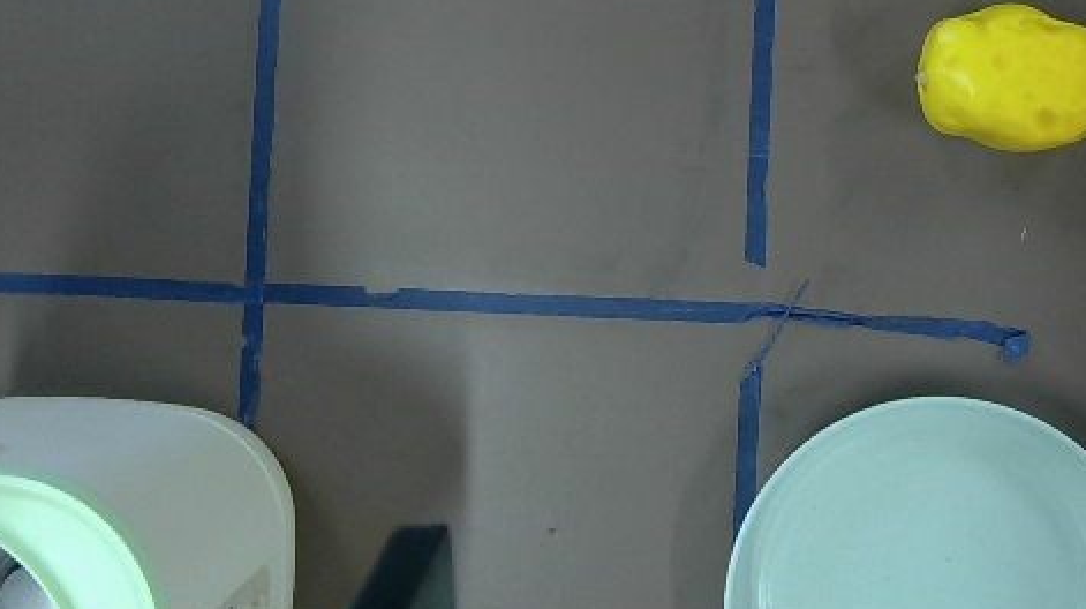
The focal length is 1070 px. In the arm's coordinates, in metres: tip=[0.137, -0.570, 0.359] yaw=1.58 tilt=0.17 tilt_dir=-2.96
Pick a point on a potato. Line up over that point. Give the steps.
Potato: pixel (1020, 77)
Spot straight below the gripper: (743, 331)
Offset right in the image ~ 0.122 m
Offset up in the image ~ 0.112 m
Image right, in the arm's axes = (cos(yaw), sin(yaw)) = (cos(1.58), sin(1.58)) = (-0.009, 1.000)
Image up, in the arm's axes = (-sin(yaw), cos(yaw)) = (-1.000, -0.009)
Move = offset right * image right + offset up * image up = 0.122 * (-0.009, 1.000) + 0.112 * (-1.000, -0.009) = (-0.113, 0.121) m
New position = tip + move = (0.137, -0.570) + (-0.113, 0.121) = (0.024, -0.449) m
Distance to move = sqrt((-0.113)**2 + 0.121**2) = 0.166 m
Already lined up (within 0.02 m)? 0.166 >= 0.02, so no
